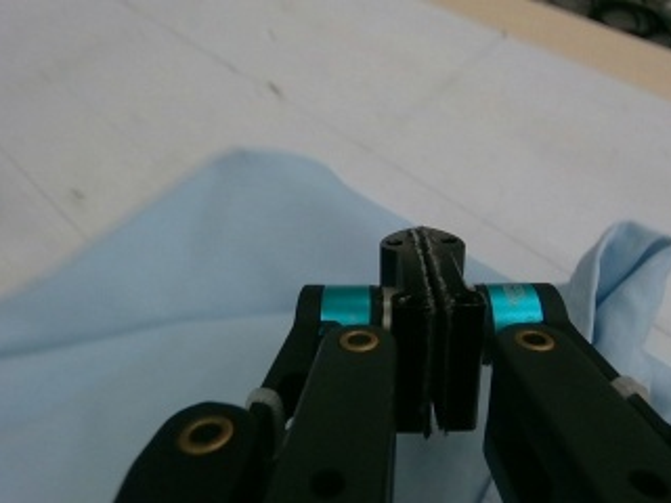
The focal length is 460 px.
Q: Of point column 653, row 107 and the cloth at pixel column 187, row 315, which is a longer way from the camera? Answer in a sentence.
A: Given point column 653, row 107 and the cloth at pixel column 187, row 315, the farther one from the lens is point column 653, row 107.
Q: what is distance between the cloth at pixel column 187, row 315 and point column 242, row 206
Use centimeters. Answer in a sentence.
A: As the crow flies, the cloth at pixel column 187, row 315 to point column 242, row 206 is 5.9 centimeters.
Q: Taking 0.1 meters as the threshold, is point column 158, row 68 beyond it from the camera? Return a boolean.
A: true
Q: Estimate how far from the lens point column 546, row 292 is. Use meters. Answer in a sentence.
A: The distance from the camera to point column 546, row 292 is 0.084 meters.
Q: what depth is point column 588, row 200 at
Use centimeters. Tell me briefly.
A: Point column 588, row 200 is at a depth of 20.3 centimeters.
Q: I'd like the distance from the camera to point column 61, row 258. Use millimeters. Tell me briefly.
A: Point column 61, row 258 is at a depth of 218 millimeters.
